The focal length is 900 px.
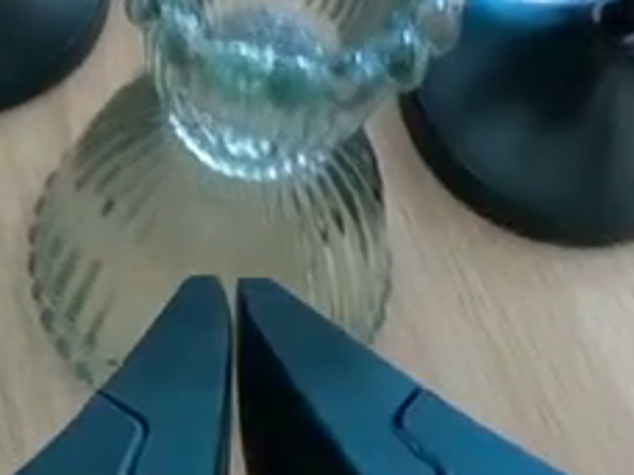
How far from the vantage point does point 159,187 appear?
0.136 metres

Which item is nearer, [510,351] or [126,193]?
[126,193]

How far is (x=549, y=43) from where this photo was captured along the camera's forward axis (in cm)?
18.6

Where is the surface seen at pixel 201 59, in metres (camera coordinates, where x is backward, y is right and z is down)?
(-0.094, -0.012, -0.019)

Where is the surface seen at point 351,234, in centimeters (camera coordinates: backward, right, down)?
(-15.4, 0.5, -0.1)

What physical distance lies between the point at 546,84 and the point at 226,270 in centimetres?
8.3

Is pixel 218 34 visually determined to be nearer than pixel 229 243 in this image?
Yes

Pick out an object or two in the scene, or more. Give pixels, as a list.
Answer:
- ribbed glass holder (257, 40)

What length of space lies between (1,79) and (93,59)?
0.86 inches

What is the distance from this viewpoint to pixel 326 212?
0.147 meters

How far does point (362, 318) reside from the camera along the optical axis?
0.164 meters

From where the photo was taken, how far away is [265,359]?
3.49 inches

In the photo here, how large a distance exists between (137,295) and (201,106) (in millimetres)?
51

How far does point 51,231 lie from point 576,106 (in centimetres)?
10.4

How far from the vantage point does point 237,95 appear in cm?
9.7

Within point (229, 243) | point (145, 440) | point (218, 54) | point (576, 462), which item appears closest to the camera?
point (145, 440)

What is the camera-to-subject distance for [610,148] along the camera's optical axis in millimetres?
188

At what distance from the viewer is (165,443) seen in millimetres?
67
